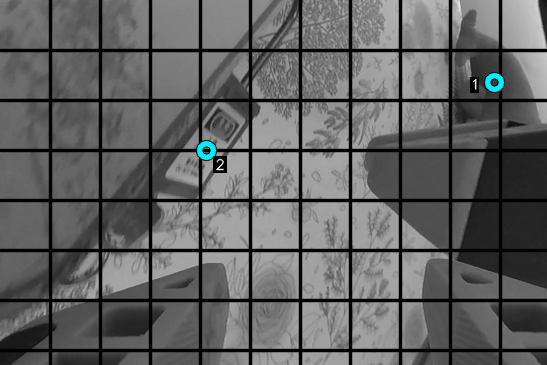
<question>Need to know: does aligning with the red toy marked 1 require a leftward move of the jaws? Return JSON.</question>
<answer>{"result": false}</answer>
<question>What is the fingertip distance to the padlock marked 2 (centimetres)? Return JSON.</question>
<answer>{"result_cm": 6.7}</answer>
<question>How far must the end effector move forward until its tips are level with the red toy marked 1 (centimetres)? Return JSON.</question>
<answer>{"result_cm": 32.8}</answer>
